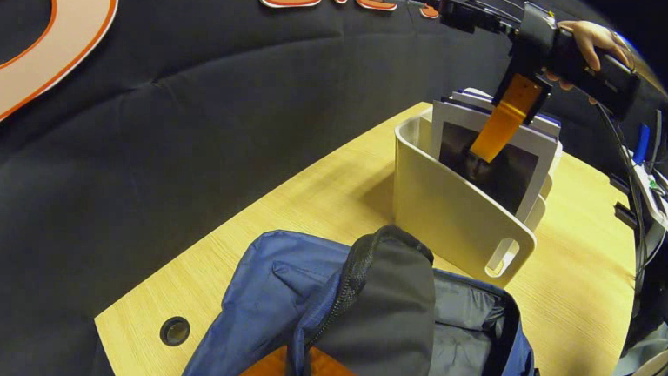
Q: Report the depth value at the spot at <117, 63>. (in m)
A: 0.213
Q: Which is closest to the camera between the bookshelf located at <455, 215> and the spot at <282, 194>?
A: bookshelf located at <455, 215>
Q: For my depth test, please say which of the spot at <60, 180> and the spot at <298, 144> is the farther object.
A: spot at <298, 144>
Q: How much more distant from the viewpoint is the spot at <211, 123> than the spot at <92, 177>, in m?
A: 0.114
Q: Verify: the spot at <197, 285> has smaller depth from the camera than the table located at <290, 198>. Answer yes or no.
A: yes
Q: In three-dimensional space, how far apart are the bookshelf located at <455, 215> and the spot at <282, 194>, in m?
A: 0.347
